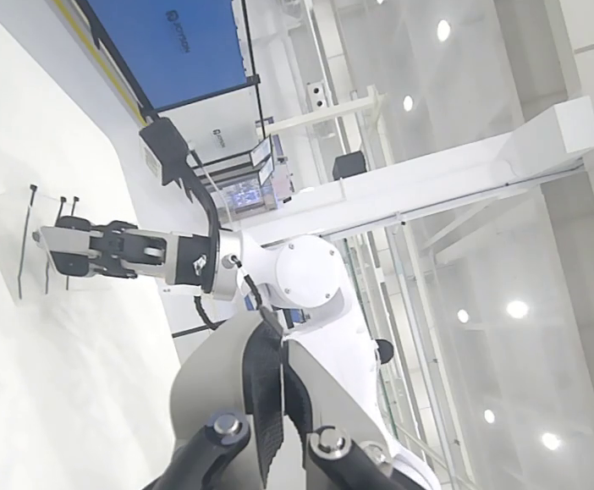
How far into the scene is the spot at 342,112, counting from the camera? I need it in m.
4.90 m
How far into the scene is the spot at 174,24, counting from the camera? I need it in m.
2.77 m
How far into the scene is the spot at 582,254, counting from the camera? I need it in m.
3.24 m
How far into the scene is the spot at 163,21, counting from the camera? I need it in m.
2.72 m
How far into the scene is the spot at 560,304, counting from the camera? I need it in m.
3.40 m
How far into the scene is the spot at 35,397, counting from the camera? I need it in m.
0.29 m
From this vantage point, how far off is the spot at 83,24? I need it in m.
2.58 m
